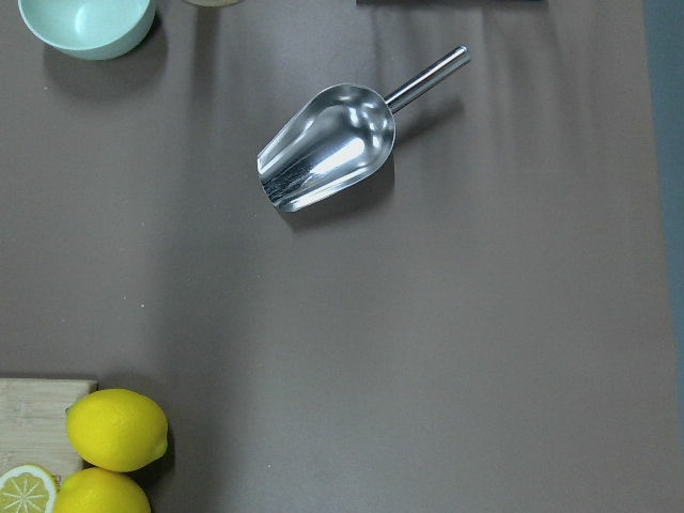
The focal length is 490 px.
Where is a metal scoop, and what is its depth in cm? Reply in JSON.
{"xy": [338, 139], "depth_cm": 48.7}
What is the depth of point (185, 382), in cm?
47.8
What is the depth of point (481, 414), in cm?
47.3
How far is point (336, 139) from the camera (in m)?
0.487
